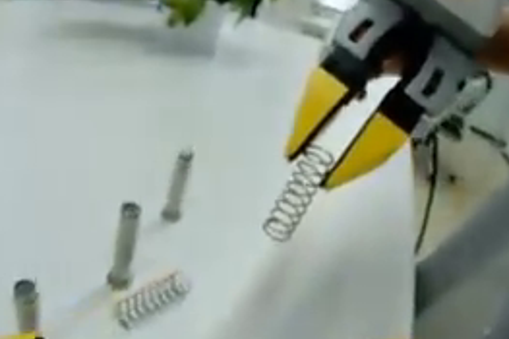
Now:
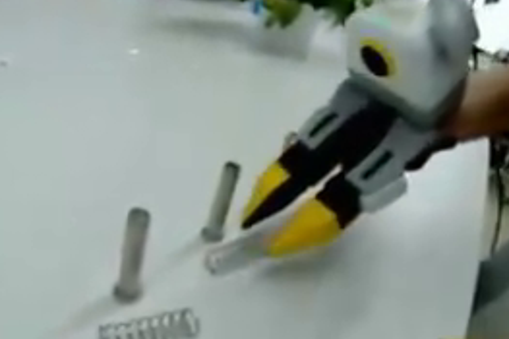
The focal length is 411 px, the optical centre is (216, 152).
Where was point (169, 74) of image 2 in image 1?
[68, 86]
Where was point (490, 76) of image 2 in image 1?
moved
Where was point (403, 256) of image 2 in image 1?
[334, 271]
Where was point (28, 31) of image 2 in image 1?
out of view
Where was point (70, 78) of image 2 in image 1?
out of view
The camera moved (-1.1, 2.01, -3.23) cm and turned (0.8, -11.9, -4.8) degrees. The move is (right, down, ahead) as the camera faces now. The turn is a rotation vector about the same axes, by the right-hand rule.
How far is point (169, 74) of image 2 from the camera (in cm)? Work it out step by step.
In image 1: (68, 86)
Lens distortion: too large to triangulate
Depth by eye: about 59.5 cm
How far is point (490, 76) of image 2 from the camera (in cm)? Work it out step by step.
In image 1: it moved, so can't triangulate
Depth by eye: about 25.3 cm
